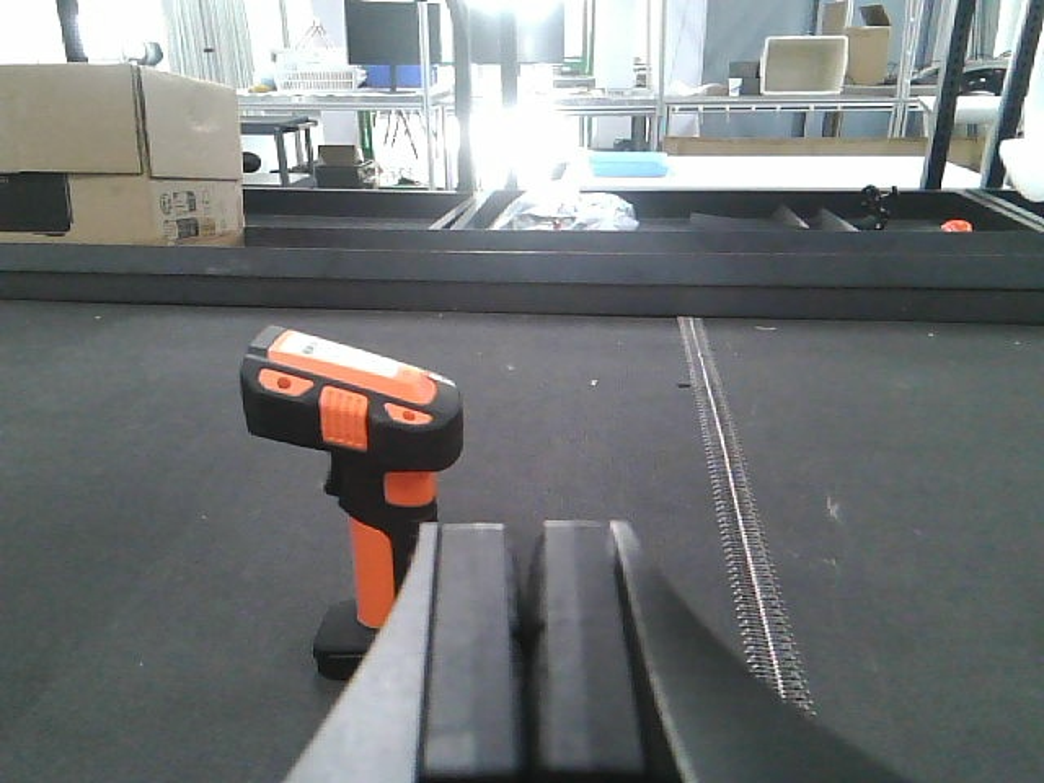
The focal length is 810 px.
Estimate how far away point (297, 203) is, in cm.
197.5
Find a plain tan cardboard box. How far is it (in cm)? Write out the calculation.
Pixel: (142, 139)
Endpoints: (121, 66), (121, 242)
Size in the image = 242 - 66 = 176 px
Actual size ~ 21.9 cm
Depth = focal length * actual size / size in the image = 810 * 21.9 / 176 = 100.8 cm
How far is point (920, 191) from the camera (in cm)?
188.0
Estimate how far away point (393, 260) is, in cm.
100.7
